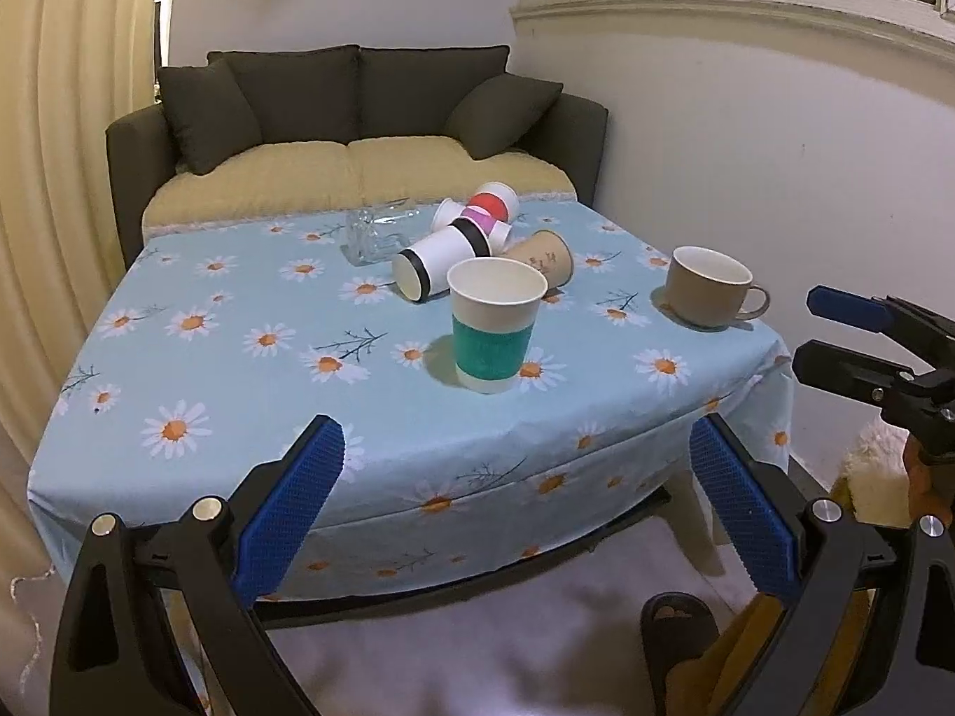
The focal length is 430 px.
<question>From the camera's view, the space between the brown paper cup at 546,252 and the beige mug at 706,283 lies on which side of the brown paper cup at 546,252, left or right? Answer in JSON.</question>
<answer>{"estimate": "right"}</answer>
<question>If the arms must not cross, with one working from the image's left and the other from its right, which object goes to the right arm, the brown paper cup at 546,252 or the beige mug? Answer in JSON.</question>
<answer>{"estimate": "the beige mug"}</answer>
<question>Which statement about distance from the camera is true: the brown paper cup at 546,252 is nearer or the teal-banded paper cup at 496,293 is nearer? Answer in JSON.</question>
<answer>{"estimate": "the teal-banded paper cup is nearer"}</answer>
